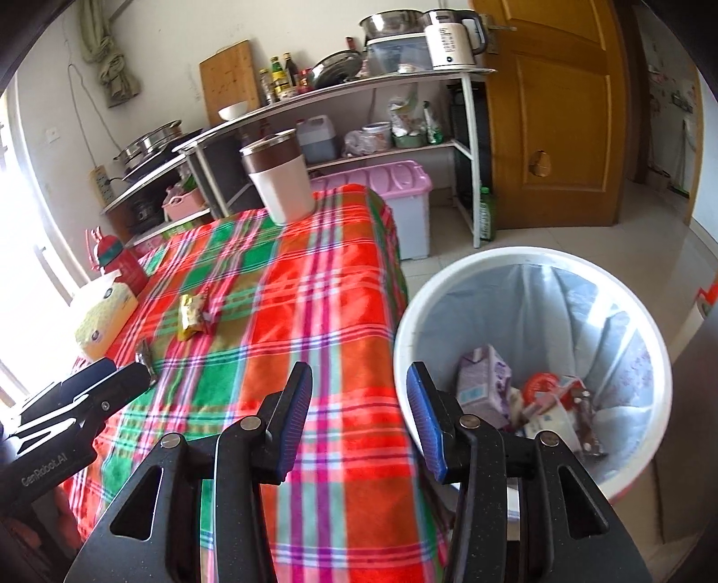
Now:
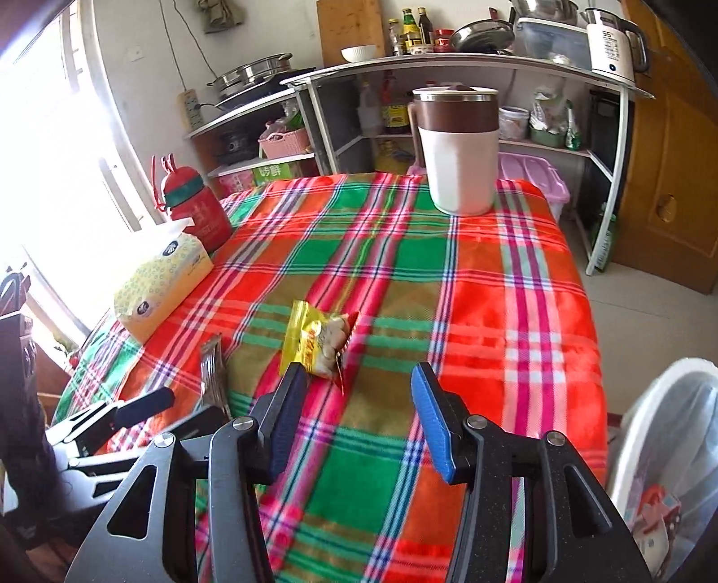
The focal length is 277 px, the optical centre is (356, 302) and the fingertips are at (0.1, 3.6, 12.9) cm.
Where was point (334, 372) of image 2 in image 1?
[204, 326]
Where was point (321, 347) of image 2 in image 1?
[192, 310]
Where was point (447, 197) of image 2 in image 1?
[277, 214]
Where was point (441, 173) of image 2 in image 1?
[268, 200]
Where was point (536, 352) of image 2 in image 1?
[319, 283]
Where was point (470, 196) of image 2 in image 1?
[291, 209]
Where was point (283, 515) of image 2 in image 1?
[181, 412]
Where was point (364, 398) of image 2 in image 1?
[220, 336]
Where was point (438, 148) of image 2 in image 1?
[261, 184]
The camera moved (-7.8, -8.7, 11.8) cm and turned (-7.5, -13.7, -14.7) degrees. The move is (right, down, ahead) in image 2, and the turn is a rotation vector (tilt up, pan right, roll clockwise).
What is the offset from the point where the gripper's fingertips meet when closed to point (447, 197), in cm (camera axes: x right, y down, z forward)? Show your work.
Same point in image 1: (277, 214)
Lens distortion: too large to triangulate
Depth ≈ 26.4 cm
Right of the camera ≈ 9.5 cm
Down from the camera ≈ -11.0 cm
From the fingertips = (right, down, depth) − fingertips = (9.5, -11.0, 26.4) − (0.1, 3.6, 12.9) = (9.4, -14.6, 13.5) cm
Between the fingers? no
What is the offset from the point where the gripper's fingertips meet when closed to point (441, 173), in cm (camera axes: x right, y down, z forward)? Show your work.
Same point in image 1: (268, 200)
Lens distortion: too large to triangulate
Depth ≈ 24.8 cm
Right of the camera ≈ 8.5 cm
Down from the camera ≈ -13.0 cm
From the fingertips = (right, down, depth) − fingertips = (8.5, -13.0, 24.8) − (0.1, 3.6, 12.9) = (8.4, -16.6, 11.9) cm
Between the fingers? no
